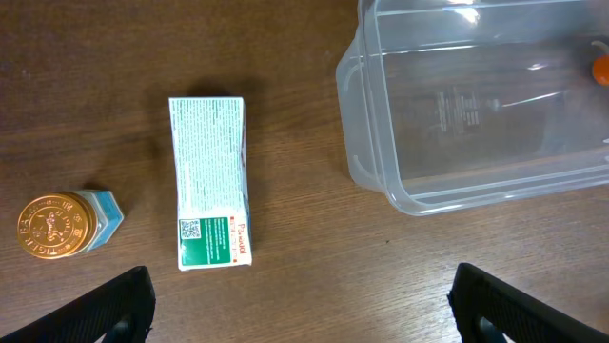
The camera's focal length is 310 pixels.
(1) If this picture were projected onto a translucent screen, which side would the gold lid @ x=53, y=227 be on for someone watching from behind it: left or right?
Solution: Right.
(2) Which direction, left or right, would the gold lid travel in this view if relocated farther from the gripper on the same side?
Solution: Left.
